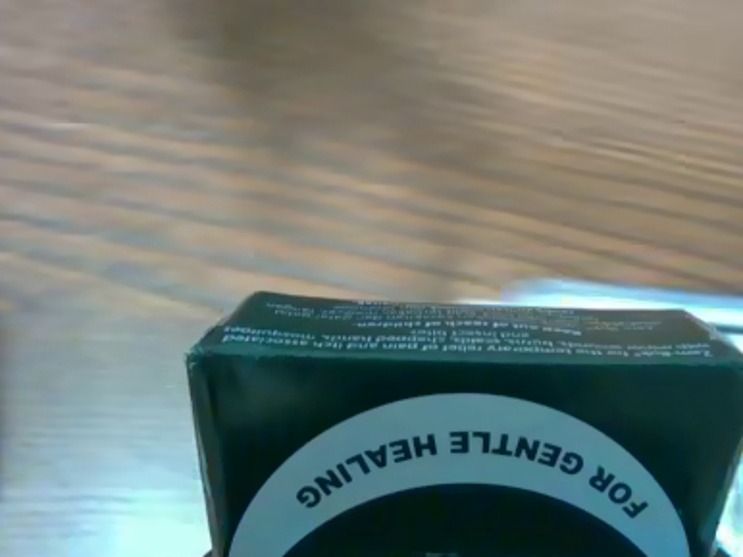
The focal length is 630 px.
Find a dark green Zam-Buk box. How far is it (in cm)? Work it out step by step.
Pixel: (470, 455)
Edges: (208, 493), (726, 493)
Size in pixels = 726 - 208 = 518 px
True size ≈ 5.9 cm
Distance = focal length · true size / size in pixels = 630 · 5.9 / 518 = 7.2 cm
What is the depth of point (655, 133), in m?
0.308
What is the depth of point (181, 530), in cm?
26.0
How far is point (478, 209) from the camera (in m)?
0.285
